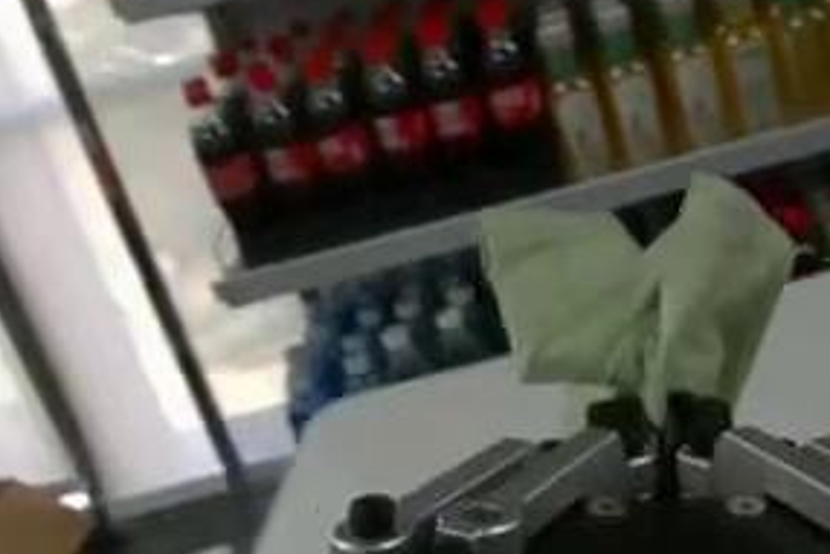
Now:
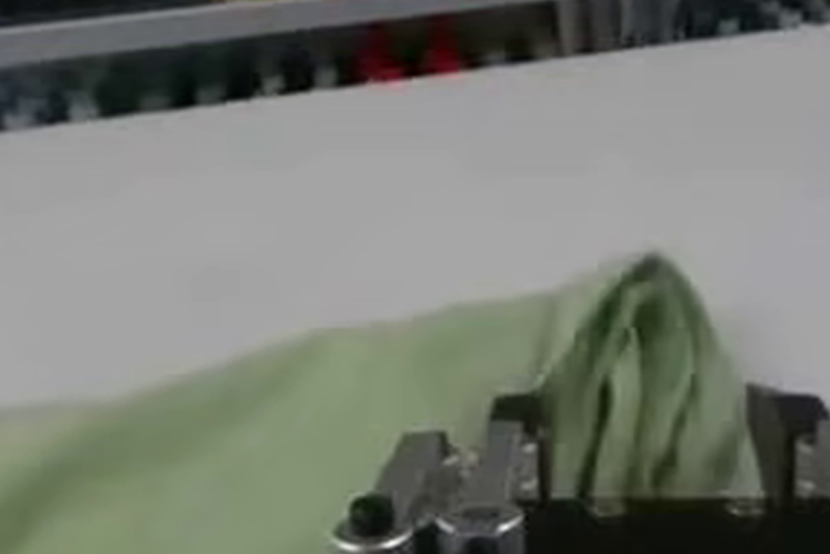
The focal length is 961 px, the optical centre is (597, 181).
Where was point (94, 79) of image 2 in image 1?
[459, 261]
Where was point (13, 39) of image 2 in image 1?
[408, 240]
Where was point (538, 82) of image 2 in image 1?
out of view
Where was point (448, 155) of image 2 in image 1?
out of view
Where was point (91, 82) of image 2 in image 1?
[457, 264]
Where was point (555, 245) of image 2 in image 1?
out of view
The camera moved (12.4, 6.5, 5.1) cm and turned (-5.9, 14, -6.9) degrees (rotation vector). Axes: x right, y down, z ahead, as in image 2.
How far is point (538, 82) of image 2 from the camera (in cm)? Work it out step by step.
Same point in image 1: out of view, so can't triangulate
Depth ≈ 59.7 cm
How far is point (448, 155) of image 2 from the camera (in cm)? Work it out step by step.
Same point in image 1: out of view, so can't triangulate
Depth ≈ 50.9 cm
